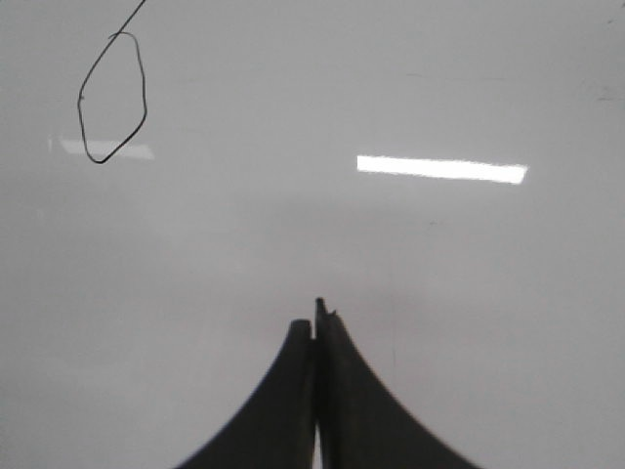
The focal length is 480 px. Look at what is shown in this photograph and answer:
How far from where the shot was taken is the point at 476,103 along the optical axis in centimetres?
31.7

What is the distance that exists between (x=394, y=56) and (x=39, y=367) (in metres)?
0.364

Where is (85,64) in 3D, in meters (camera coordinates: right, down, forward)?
(-0.170, -0.120, 0.368)

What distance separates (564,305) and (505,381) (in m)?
0.064

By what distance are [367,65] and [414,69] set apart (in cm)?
3.1

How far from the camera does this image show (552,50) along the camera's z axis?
0.306 meters

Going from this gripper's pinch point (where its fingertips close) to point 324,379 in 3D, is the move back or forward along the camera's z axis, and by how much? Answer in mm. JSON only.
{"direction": "back", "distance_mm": 29}

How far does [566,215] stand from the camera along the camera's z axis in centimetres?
31.1

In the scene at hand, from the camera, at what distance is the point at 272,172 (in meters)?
0.346

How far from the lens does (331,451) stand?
0.077 meters

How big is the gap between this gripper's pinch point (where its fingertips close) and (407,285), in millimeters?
226

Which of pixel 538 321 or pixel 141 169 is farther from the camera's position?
pixel 141 169

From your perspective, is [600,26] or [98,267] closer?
[600,26]

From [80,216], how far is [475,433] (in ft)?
1.081

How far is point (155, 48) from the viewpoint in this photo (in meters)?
0.356

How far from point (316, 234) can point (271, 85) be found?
0.111 metres

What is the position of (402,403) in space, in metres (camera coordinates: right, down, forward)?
(0.065, 0.126, 0.338)

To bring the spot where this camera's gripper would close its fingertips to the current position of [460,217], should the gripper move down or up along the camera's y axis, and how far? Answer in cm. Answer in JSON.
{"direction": "up", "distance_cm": 3.6}

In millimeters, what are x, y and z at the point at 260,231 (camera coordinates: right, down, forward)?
(-36, 6, 350)

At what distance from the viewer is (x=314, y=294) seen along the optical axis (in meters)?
0.345

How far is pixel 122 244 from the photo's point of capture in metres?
0.371

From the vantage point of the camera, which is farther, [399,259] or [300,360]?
[399,259]

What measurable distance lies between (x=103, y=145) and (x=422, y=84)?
0.240 meters

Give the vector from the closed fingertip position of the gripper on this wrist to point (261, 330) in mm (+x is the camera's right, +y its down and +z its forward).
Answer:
(-39, 47, 238)

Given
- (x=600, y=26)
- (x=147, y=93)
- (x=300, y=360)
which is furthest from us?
(x=147, y=93)

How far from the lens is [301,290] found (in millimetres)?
347

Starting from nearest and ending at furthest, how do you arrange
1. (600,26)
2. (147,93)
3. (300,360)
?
(300,360) < (600,26) < (147,93)
